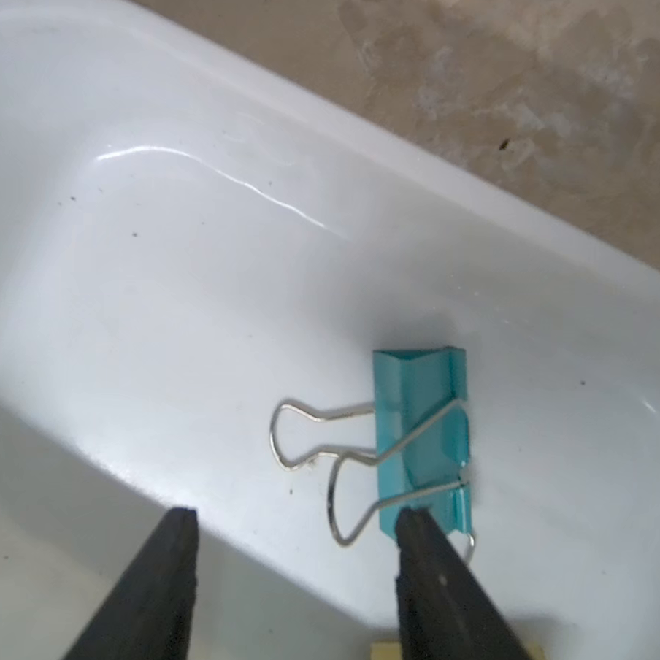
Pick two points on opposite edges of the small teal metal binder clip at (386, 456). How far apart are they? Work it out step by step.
Actual size ≈ 5.9 cm
Edges: (278, 463), (469, 452)
Size in pixels = sqrt((469 - 278)^2 + (463 - 452)^2) = 191 px
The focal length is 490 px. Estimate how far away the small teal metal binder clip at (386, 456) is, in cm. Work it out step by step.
Distance = focal length * actual size / size in pixels = 490 * 5.9 / 191 = 15.1 cm
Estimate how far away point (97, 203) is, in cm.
16.2
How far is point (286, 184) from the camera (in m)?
0.16
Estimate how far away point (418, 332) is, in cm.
15.6
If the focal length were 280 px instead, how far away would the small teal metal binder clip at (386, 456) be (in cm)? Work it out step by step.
Distance = focal length * actual size / size in pixels = 280 * 5.9 / 191 = 8.6 cm
